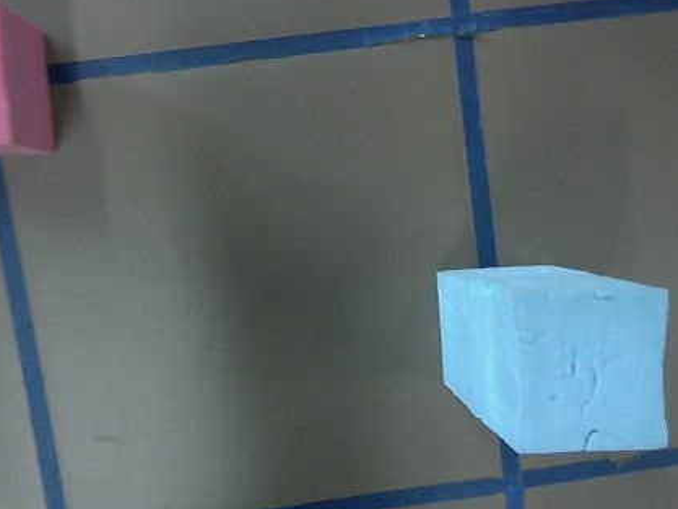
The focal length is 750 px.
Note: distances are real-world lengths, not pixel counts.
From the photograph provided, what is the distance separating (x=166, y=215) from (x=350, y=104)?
10.7cm

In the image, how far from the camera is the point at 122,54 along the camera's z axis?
0.366 metres

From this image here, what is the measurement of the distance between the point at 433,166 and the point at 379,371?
0.108 m

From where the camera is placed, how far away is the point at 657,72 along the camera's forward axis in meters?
0.389

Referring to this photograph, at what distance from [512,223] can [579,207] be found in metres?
0.035

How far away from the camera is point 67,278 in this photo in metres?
0.370

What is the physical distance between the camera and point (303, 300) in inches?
15.05

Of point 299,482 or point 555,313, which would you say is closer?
point 555,313

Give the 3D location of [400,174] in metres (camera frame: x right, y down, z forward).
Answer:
(0.031, -0.040, 0.382)

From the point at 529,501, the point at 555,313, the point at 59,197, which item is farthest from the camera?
the point at 529,501

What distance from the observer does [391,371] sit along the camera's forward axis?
0.389m

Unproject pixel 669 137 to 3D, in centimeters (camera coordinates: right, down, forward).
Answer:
(16.8, -6.0, 39.2)

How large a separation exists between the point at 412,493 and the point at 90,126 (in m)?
0.249

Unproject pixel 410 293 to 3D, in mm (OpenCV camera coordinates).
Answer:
(36, 20, 387)

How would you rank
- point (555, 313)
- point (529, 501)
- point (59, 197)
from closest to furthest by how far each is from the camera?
point (555, 313) → point (59, 197) → point (529, 501)

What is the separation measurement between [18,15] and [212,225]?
12.8 cm

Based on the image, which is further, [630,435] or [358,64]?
[358,64]

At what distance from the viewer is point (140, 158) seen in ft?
1.212

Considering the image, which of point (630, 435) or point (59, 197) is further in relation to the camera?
point (59, 197)

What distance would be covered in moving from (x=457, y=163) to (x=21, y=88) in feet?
0.685

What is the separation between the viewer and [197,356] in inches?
14.93

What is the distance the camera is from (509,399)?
28.5cm

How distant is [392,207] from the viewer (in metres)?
0.383
